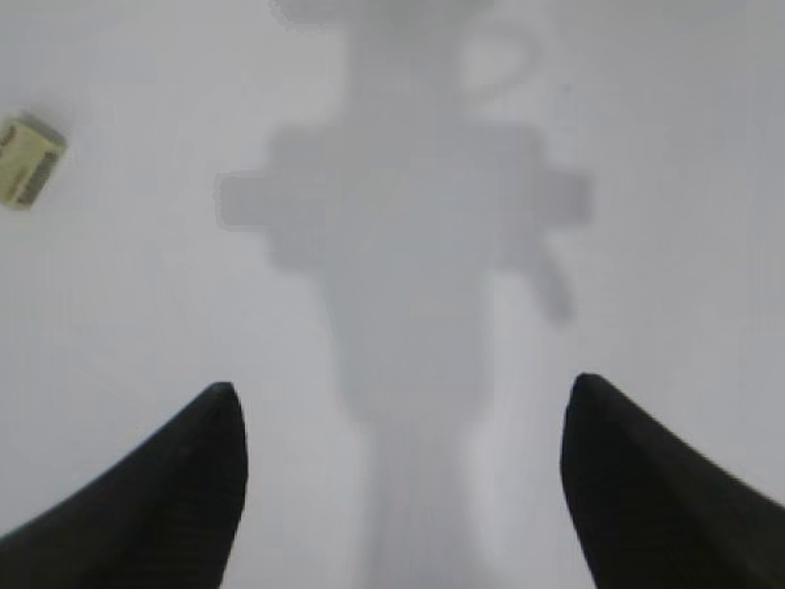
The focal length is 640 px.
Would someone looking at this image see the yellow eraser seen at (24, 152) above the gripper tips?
yep
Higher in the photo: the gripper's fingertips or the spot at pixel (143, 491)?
the gripper's fingertips
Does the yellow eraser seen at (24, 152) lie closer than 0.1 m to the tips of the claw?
nope
